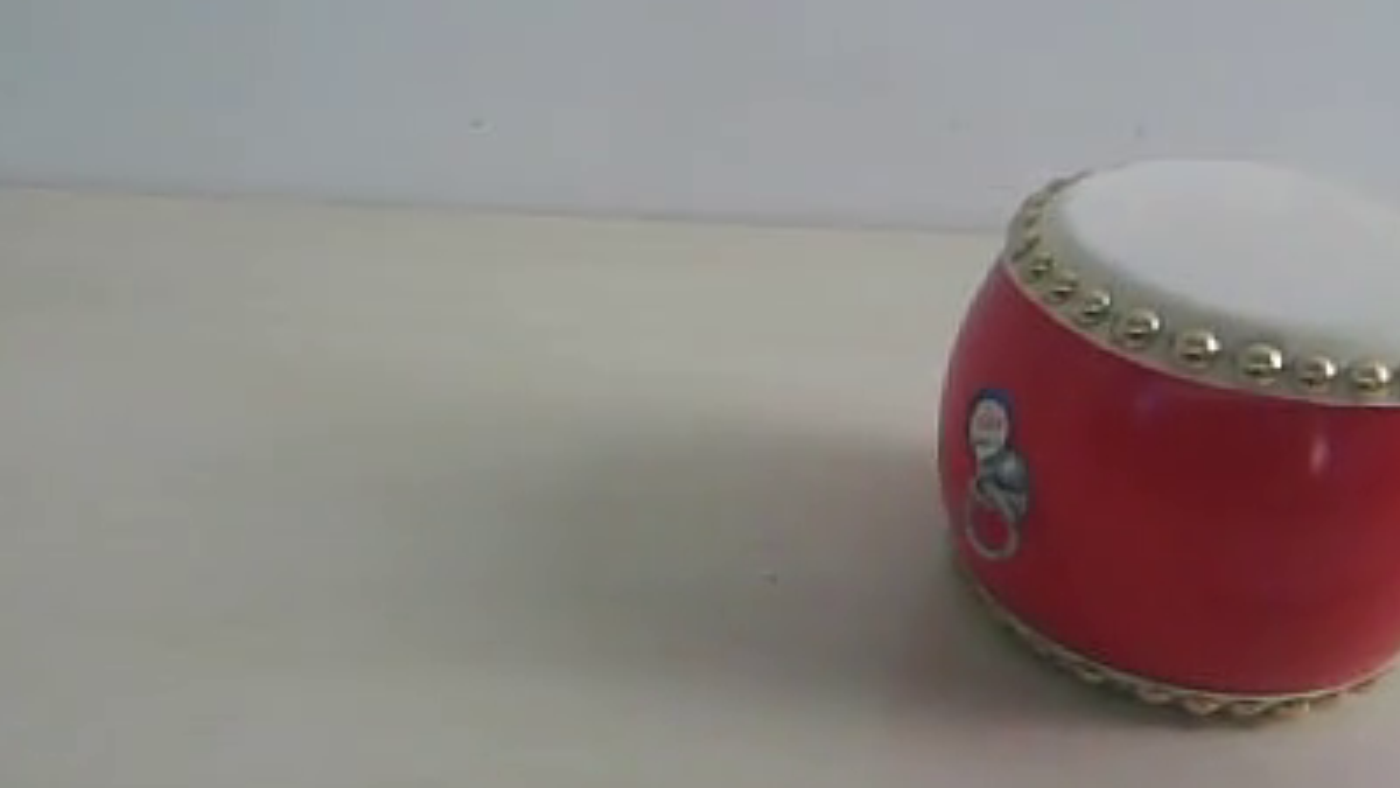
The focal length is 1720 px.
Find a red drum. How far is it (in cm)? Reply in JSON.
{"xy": [1240, 386], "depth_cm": 38.3}
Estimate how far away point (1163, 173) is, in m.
0.456
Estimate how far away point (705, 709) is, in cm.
43.2
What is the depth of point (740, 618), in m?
0.465
